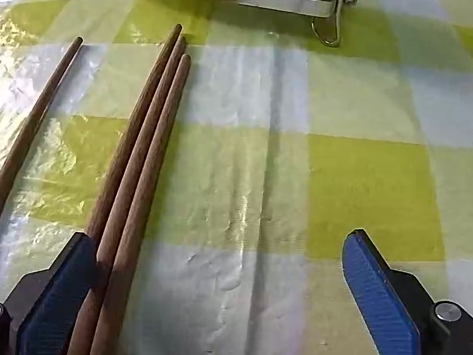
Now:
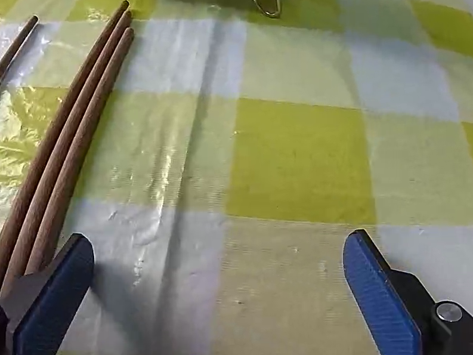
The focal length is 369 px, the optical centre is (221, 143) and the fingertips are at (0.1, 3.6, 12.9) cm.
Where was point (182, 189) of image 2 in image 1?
[262, 230]
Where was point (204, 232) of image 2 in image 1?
[286, 274]
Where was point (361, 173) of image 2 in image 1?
[428, 209]
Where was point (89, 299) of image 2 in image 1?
[170, 347]
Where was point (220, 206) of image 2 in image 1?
[300, 247]
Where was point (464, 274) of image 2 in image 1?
out of view
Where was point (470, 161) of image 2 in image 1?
out of view
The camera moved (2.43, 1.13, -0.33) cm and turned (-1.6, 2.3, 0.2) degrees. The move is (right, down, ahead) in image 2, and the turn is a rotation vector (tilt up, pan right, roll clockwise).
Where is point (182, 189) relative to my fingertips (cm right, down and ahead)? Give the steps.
Match in image 1: (262, 230)
Lens distortion: small
Without the rotation = (262, 230) rotated by (1.6, -2.3, -0.2) degrees = (247, 219)
Shift in x = 247 - 182 = 65 px
Pixels from centre = 247 - 221 = 26 px
Depth = (focal length × move right - pixels from centre × move ahead) / shift = (369 × 2.43 - 26 × (-0.33)) / 65 = (896.67 - (-8.58)) / 65 = 905.25 / 65 = 13.9 cm
Right of the camera = (x - centre x) × depth / focal length = (182 - 221) × 13.9 / 369 = -1.5 cm
Down from the camera = (y - centre y) × depth / focal length = (189 - 143) × 13.9 / 369 = 1.7 cm
From the fingertips = (right, down, depth) - fingertips = (-1.5, 1.7, 13.9) - (0.1, 3.6, 12.9) = (-1.6, -1.9, 1.0) cm
Would closing now pinch that exact spot? maybe
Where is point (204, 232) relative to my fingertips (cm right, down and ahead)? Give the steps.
Match in image 1: (286, 274)
Lens distortion: small
Without the rotation = (286, 274) rotated by (1.6, -2.3, -0.2) degrees = (271, 262)
Shift in x = 271 - 204 = 67 px
Pixels from centre = 271 - 221 = 50 px
Depth = (focal length × move right - pixels from centre × move ahead) / shift = (369 × 2.43 - 50 × (-0.33)) / 67 = (896.67 - (-16.5)) / 67 = 913.17 / 67 = 13.6 cm
Right of the camera = (x - centre x) × depth / focal length = (204 - 221) × 13.6 / 369 = -0.6 cm
Down from the camera = (y - centre y) × depth / focal length = (232 - 143) × 13.6 / 369 = 3.3 cm
From the fingertips = (right, down, depth) - fingertips = (-0.6, 3.3, 13.6) - (0.1, 3.6, 12.9) = (-0.7, -0.3, 0.7) cm
Would closing now pinch that exact spot? maybe
